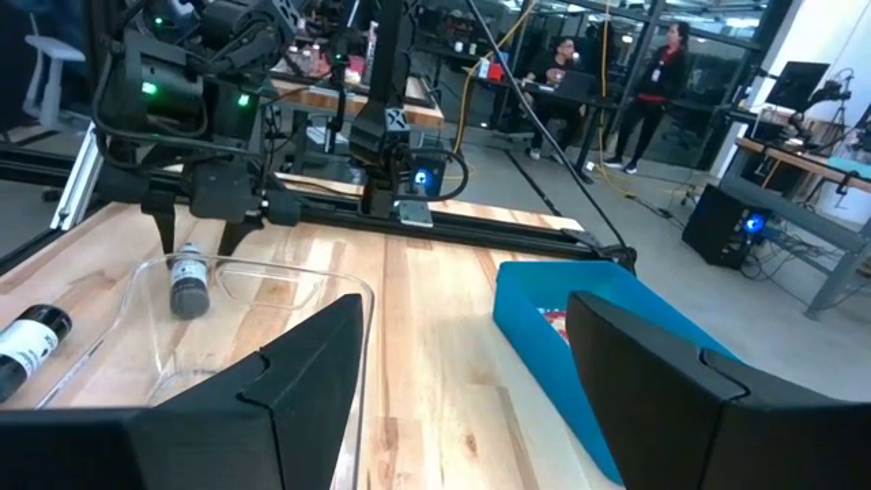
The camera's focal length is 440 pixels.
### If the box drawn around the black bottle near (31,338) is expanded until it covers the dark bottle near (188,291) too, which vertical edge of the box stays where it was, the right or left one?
left

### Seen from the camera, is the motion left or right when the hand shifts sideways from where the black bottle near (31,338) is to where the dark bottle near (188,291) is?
right

